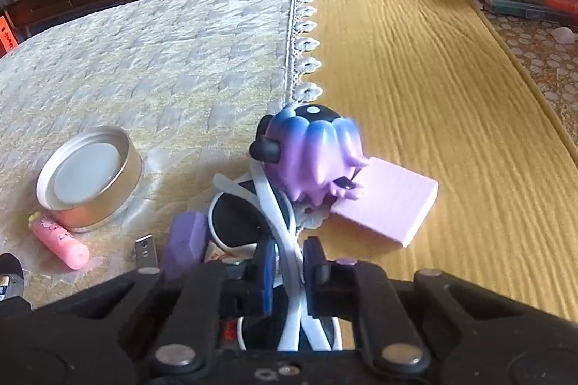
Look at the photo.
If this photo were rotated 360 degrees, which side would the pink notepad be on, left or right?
Right.
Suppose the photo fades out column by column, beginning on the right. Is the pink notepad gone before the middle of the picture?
Yes.
